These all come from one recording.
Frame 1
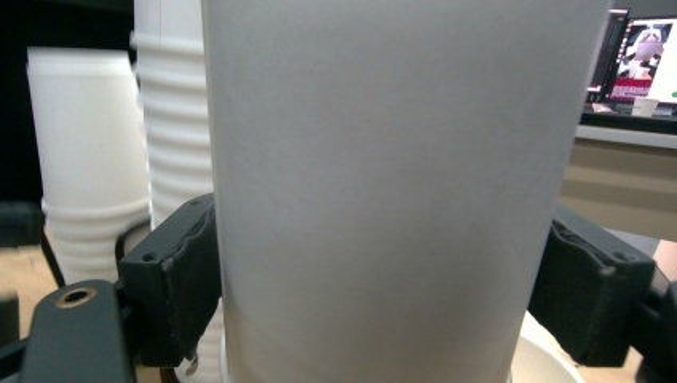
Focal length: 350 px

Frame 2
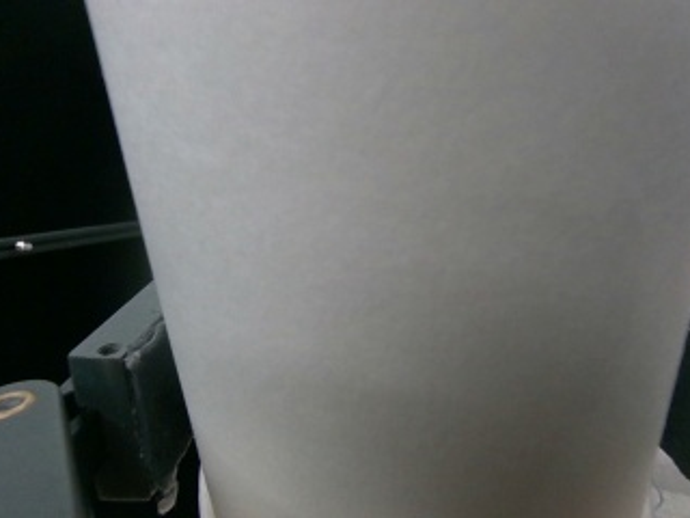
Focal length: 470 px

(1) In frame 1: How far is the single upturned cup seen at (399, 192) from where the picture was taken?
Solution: 4.7 centimetres.
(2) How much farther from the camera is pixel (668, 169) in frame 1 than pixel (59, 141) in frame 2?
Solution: 23.4 centimetres.
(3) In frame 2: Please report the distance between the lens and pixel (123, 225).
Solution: 116.6 centimetres.
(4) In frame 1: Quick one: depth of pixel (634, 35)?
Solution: 150.8 centimetres.
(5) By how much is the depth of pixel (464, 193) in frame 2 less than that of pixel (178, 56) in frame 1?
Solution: 13.4 centimetres.
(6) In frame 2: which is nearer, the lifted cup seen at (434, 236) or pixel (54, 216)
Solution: The lifted cup seen at (434, 236).
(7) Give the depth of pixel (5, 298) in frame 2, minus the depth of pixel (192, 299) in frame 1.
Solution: 90.1 centimetres.
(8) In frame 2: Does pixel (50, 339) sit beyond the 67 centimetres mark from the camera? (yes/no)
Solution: Yes.
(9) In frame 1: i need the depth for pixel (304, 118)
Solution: 4.5 centimetres.
